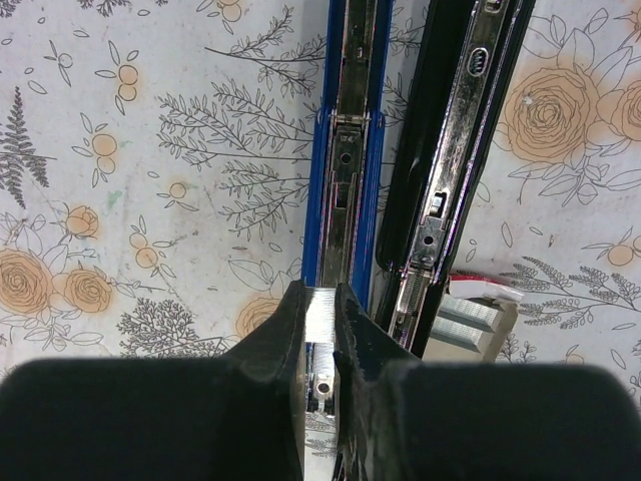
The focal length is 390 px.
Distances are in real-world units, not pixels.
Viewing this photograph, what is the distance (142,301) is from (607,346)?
24.9cm

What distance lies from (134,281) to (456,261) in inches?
6.75

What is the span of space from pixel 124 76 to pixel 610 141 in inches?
8.97

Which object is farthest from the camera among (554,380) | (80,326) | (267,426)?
(80,326)

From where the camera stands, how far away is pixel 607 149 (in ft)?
0.578

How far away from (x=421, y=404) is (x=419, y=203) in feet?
0.436

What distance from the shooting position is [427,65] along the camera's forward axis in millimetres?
164

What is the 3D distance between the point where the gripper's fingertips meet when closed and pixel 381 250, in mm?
48

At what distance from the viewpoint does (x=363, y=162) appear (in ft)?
0.527

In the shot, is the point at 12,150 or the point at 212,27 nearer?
the point at 212,27

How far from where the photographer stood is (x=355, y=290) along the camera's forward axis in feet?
0.579

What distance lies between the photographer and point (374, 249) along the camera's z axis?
0.650 feet

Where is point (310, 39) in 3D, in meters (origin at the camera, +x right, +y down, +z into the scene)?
(-0.006, -0.092, 0.175)

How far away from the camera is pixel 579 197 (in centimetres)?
18.3

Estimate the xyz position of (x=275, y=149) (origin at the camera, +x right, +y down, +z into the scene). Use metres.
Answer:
(-0.023, -0.046, 0.189)

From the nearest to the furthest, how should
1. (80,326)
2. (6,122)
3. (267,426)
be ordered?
(267,426), (6,122), (80,326)

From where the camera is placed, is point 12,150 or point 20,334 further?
point 20,334

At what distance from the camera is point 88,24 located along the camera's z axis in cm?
18.1

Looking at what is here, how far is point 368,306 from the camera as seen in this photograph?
0.206m

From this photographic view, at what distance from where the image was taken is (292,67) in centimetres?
17.9

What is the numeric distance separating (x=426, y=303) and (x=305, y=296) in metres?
0.067

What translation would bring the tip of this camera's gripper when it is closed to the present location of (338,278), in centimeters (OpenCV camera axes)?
(0.7, -0.4, 2.4)

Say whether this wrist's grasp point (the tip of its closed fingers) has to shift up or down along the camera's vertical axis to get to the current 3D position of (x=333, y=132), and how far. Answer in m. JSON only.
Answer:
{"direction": "up", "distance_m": 0.064}

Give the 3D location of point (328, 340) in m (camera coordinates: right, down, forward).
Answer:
(0.002, 0.039, 0.160)

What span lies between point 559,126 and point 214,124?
160mm

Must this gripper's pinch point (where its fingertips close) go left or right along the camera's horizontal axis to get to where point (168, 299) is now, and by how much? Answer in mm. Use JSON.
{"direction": "left", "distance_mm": 85}

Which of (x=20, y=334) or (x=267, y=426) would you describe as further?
(x=20, y=334)
